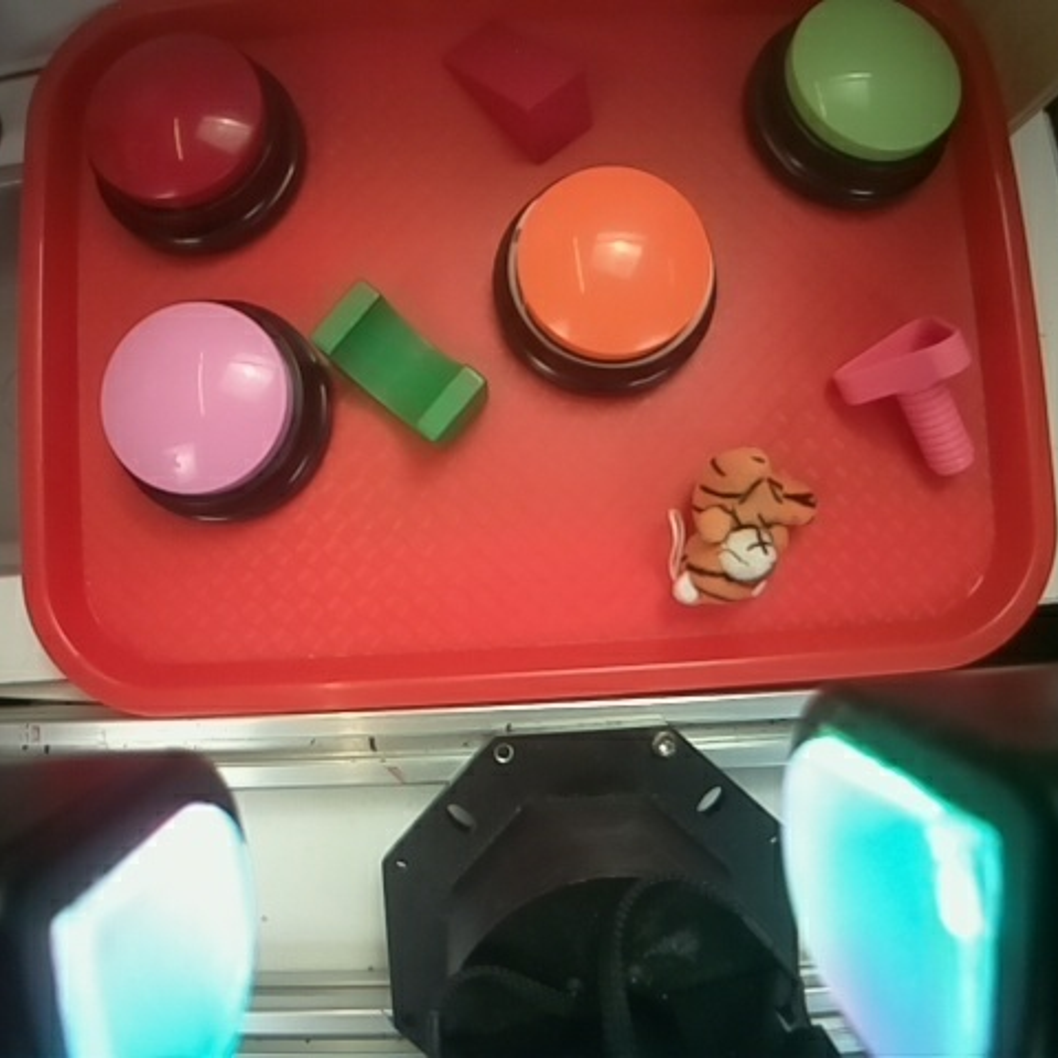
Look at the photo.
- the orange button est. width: 2.9 inches
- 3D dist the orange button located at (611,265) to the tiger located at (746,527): 4.2 inches
